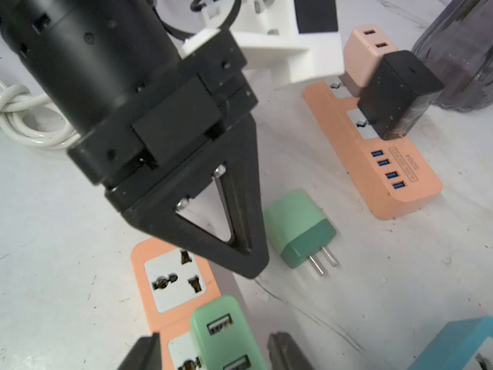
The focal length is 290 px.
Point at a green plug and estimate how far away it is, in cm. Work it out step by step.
Location: (300, 230)
Edge pixels: (279, 254), (326, 218)
Size in pixels = sqrt((326 - 279)**2 + (254 - 218)**2) = 59 px
Physical size ~ 4.5 cm
Distance = focal length * physical size / size in pixels = 290 * 4.5 / 59 = 22.1 cm
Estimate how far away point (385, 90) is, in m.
0.243
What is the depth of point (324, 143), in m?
0.294
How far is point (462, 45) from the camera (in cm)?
28.2
